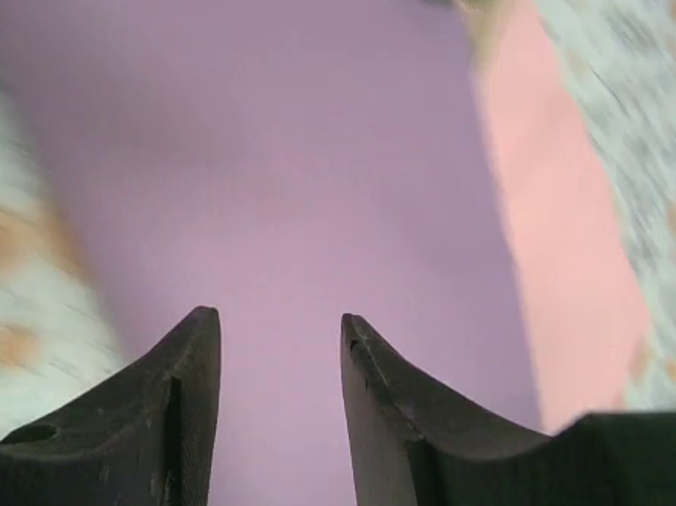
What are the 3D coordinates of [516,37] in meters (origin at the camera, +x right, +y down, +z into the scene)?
(0.118, -0.144, 0.411)

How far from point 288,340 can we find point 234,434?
0.04 metres

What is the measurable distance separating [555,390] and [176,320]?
1.089 ft

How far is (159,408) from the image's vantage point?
8.7cm

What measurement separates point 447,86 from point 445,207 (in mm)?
58

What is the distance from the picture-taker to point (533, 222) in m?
0.43

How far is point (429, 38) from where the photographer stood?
0.28 meters

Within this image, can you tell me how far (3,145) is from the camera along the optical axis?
0.19 meters

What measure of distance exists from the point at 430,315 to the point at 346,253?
0.169ft

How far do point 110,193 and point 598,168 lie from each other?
408mm

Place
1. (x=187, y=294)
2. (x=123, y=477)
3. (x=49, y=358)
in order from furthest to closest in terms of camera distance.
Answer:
(x=187, y=294) > (x=49, y=358) > (x=123, y=477)

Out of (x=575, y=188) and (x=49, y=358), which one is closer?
(x=49, y=358)

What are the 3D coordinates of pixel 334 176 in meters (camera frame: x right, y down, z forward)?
(-0.002, -0.033, 0.257)

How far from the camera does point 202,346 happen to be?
0.408 ft

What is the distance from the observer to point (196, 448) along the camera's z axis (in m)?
0.11

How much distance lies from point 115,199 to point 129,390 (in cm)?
14.0

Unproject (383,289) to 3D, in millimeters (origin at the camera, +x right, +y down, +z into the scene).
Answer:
(19, 16, 266)

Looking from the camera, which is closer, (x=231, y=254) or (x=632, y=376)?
(x=231, y=254)

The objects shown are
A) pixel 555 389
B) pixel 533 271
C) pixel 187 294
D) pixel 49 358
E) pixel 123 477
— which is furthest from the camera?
pixel 555 389

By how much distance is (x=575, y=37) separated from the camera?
1.532 ft

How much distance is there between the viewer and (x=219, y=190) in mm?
235

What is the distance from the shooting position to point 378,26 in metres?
0.27

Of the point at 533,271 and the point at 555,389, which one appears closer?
the point at 533,271
